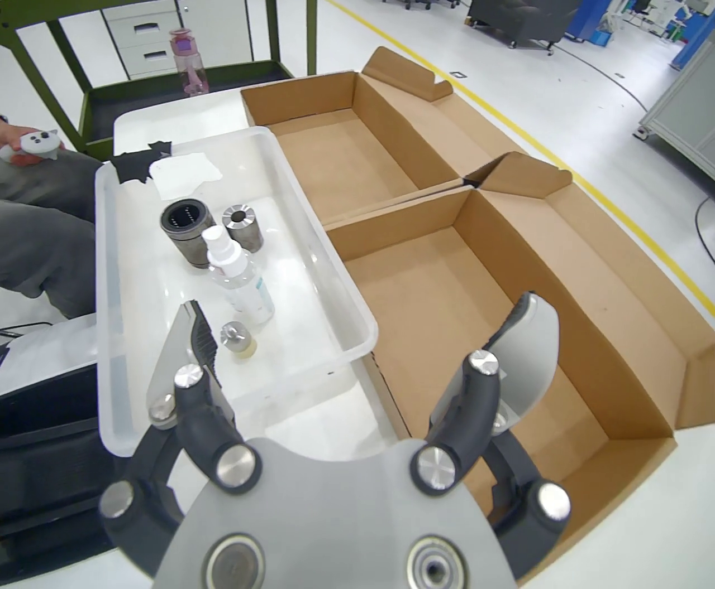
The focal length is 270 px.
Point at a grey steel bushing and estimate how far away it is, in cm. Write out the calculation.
Pixel: (243, 226)
Edge pixels: (232, 205), (255, 252)
Apparent size = √((255 - 232)² + (252 - 205)²) = 52 px
Physical size ≈ 6.2 cm
Distance = focal length × physical size / apparent size = 270 × 6.2 / 52 = 32.2 cm
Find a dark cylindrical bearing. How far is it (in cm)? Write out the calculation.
Pixel: (183, 230)
Edge pixels: (175, 246), (212, 217)
Apparent size = √((212 - 175)² + (246 - 217)²) = 47 px
Physical size ≈ 5.0 cm
Distance = focal length × physical size / apparent size = 270 × 5.0 / 47 = 28.7 cm
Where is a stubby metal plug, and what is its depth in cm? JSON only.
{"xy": [237, 337], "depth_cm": 24.9}
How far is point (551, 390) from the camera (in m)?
0.280
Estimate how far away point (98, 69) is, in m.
1.841
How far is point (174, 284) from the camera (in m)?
0.324
